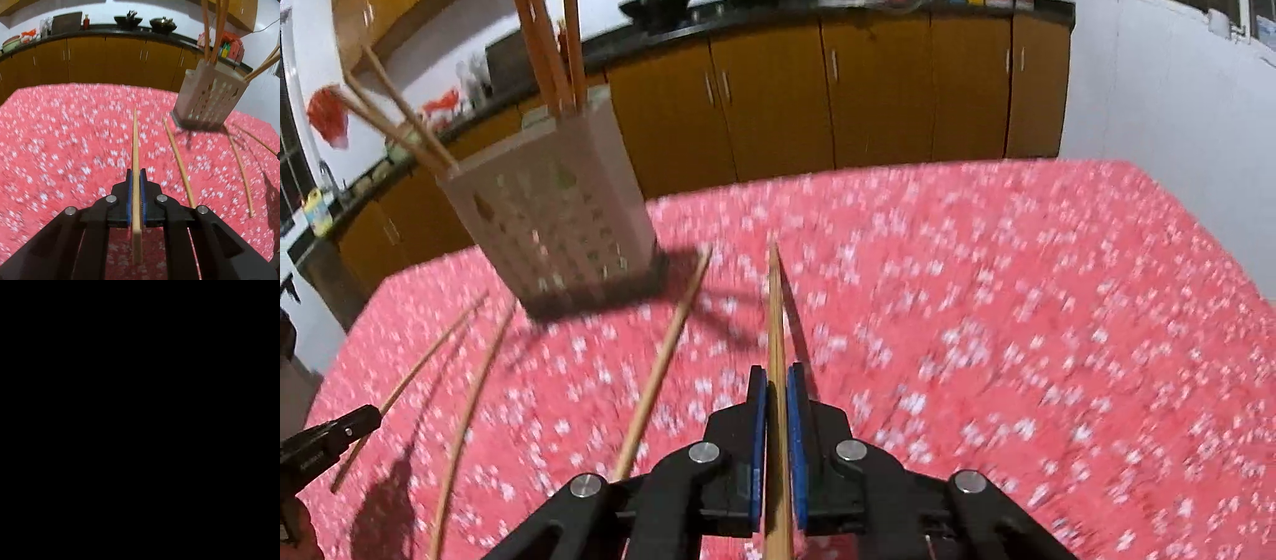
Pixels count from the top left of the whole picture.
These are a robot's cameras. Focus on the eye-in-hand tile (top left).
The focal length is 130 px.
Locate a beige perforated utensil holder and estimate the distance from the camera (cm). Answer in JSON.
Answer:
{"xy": [210, 100], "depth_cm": 21.6}

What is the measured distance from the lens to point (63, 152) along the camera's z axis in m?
0.177

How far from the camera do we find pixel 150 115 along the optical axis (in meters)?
0.274

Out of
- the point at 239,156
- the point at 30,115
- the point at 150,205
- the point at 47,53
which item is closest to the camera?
the point at 150,205

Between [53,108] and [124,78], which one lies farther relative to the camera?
[124,78]

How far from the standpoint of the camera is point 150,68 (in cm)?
120.7

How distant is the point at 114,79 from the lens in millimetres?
1260

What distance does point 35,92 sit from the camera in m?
0.273

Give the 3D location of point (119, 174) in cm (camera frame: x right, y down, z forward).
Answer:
(-2.7, 4.6, 17.2)

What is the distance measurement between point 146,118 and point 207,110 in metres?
0.127

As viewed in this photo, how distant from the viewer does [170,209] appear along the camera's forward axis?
0.064 metres

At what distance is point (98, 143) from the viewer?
0.659 ft

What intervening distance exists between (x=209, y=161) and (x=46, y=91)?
423mm

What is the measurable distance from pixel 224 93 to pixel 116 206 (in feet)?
0.824

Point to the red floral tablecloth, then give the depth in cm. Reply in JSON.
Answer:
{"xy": [50, 150], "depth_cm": 17.3}

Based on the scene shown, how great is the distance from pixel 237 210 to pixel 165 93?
330mm

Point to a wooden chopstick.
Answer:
(135, 140)

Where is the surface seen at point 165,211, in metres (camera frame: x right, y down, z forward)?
(0.014, 0.039, 0.064)

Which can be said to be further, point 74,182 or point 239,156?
point 239,156

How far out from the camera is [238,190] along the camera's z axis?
0.588 ft
